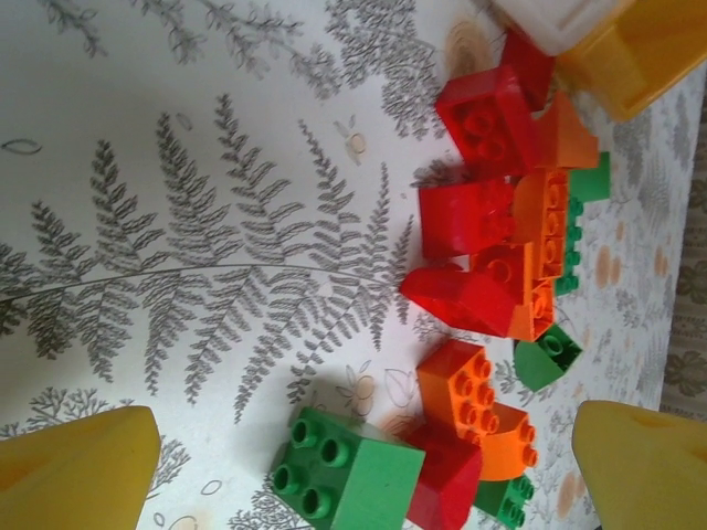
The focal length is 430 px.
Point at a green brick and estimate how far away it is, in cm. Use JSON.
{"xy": [348, 469], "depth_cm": 13.4}
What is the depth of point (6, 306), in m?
0.097
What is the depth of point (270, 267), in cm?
14.4
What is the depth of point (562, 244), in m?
0.257
